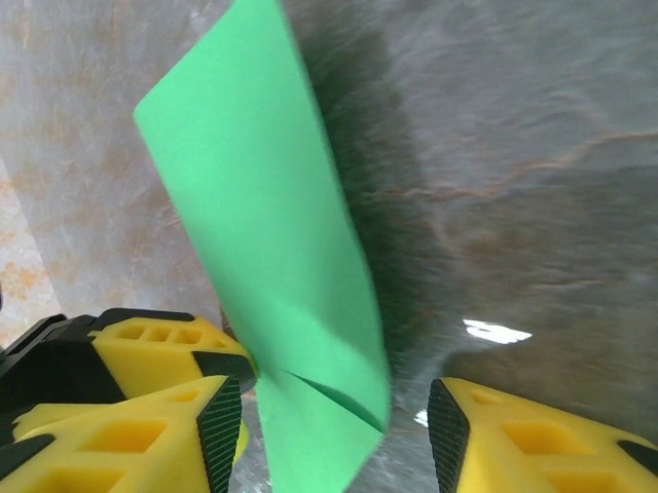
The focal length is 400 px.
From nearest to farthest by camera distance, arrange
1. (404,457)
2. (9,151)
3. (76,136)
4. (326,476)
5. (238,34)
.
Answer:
1. (238,34)
2. (404,457)
3. (326,476)
4. (76,136)
5. (9,151)

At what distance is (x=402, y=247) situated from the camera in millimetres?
89

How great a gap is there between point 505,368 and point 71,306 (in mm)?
565

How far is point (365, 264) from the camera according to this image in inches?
3.90

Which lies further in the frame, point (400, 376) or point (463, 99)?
point (400, 376)

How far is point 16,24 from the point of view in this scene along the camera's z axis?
0.860ft

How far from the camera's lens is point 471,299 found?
3.17 inches

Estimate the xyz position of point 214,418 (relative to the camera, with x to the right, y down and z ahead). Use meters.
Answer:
(-0.023, 0.034, 0.077)

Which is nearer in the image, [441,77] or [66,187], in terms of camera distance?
[441,77]

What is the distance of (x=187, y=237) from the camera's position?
0.172 m

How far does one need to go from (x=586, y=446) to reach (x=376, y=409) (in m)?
0.056

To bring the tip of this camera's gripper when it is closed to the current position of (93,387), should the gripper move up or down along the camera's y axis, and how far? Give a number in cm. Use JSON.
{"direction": "down", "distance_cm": 2.2}

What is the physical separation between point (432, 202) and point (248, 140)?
0.050 m

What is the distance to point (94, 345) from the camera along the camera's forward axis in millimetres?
150

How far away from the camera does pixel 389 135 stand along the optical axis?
3.24 inches

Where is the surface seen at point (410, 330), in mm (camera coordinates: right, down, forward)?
(18, 21, 95)

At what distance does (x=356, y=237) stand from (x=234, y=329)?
0.274ft

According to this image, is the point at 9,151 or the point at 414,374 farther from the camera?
the point at 9,151

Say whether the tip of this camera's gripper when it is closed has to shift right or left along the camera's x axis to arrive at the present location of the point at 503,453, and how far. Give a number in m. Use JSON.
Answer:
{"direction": "right", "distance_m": 0.025}

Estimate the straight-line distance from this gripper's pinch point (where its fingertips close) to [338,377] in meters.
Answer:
0.023

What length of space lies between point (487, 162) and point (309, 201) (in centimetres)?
4.4

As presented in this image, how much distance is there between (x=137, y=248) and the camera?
0.754 feet

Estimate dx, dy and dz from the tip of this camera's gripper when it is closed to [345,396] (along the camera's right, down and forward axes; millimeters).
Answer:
(3, 10, 23)

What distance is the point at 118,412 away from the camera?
7.1 centimetres

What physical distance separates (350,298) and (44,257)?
0.583 meters

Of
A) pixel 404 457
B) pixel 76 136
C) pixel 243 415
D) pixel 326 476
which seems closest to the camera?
pixel 404 457

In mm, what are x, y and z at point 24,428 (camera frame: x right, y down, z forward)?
(-88, 53, 114)
